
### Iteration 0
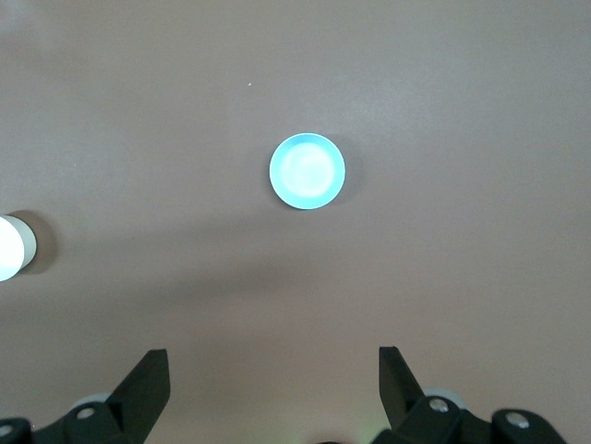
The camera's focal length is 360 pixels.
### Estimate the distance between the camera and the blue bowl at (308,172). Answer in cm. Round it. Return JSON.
{"answer_cm": 61}

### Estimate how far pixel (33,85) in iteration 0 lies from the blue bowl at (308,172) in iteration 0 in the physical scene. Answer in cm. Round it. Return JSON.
{"answer_cm": 49}

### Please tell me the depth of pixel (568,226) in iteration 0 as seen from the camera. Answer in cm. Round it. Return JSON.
{"answer_cm": 60}


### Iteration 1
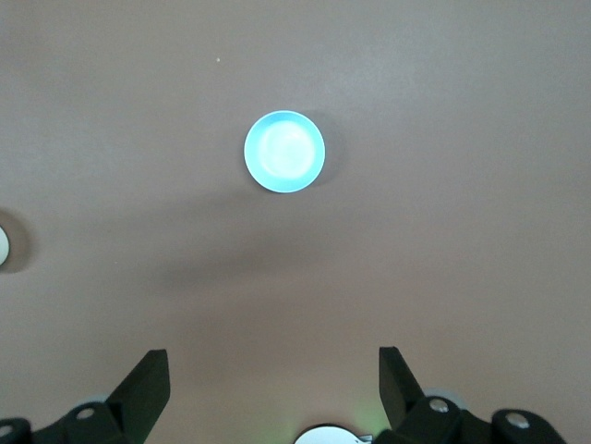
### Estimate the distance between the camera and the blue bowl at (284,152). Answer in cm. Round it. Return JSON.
{"answer_cm": 57}

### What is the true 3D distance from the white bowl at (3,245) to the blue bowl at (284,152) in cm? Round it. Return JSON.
{"answer_cm": 51}

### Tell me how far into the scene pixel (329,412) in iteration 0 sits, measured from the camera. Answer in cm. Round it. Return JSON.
{"answer_cm": 69}

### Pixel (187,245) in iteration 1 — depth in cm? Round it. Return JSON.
{"answer_cm": 61}

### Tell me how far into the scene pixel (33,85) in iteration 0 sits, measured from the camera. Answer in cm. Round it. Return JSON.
{"answer_cm": 60}

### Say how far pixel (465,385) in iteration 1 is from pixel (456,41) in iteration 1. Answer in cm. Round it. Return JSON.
{"answer_cm": 60}

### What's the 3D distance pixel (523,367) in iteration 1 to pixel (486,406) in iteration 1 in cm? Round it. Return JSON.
{"answer_cm": 10}

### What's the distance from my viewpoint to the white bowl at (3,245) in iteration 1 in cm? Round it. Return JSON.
{"answer_cm": 60}

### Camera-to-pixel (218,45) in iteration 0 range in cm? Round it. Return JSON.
{"answer_cm": 57}

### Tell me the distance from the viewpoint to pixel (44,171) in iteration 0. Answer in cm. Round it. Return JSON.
{"answer_cm": 63}

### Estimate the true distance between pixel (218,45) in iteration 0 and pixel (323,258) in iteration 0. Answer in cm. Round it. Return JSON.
{"answer_cm": 40}

